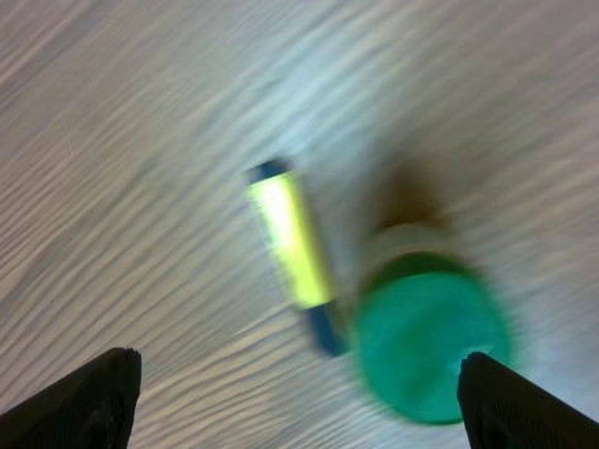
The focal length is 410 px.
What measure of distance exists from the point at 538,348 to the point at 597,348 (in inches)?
1.24

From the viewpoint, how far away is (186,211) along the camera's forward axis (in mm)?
250

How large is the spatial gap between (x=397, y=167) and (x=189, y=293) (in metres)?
0.152

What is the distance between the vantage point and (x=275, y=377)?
266 mm

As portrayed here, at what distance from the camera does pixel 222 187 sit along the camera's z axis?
242mm

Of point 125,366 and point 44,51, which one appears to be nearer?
point 125,366

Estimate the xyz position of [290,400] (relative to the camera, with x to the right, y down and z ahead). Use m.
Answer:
(-0.006, 0.117, 0.268)

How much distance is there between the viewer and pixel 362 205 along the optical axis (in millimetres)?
232

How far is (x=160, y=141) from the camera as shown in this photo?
9.53 inches

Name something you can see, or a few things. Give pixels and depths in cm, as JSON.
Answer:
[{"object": "yellow tube", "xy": [295, 250], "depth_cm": 22.2}, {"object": "green-lidded jar", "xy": [429, 349], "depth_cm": 15.5}]

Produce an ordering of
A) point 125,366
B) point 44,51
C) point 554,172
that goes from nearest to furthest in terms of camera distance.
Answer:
point 125,366, point 554,172, point 44,51

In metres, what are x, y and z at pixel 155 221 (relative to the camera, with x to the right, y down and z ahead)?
(-0.091, -0.002, 0.254)

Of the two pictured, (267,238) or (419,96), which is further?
(267,238)

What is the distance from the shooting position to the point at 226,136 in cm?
23.5

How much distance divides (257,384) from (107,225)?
0.143 meters

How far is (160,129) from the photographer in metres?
0.240

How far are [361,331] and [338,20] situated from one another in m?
0.159

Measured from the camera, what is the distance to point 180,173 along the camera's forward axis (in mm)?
245
